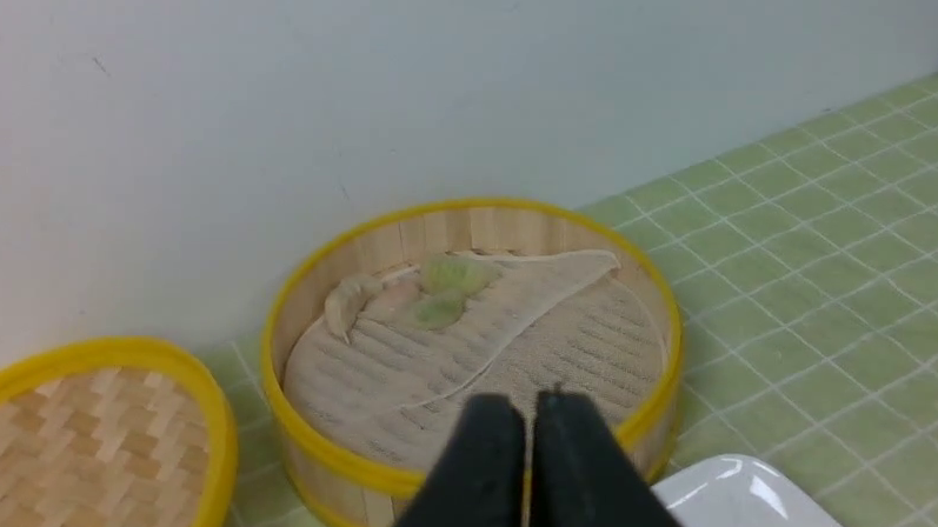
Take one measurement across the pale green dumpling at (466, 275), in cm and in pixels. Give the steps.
Real size ~ 5.5 cm
Opposite edges: (420, 273), (497, 277)
Size in pixels = sqrt((497 - 420)**2 + (277 - 273)**2) = 77 px
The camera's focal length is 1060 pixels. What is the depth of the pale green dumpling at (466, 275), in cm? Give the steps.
Distance = focal length * real size / size in pixels = 1060 * 5.5 / 77 = 75.7 cm
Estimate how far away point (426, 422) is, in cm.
64.2
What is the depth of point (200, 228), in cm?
68.8
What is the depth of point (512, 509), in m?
0.09
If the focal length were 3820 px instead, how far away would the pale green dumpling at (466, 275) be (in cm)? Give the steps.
Distance = focal length * real size / size in pixels = 3820 * 5.5 / 77 = 272.9 cm
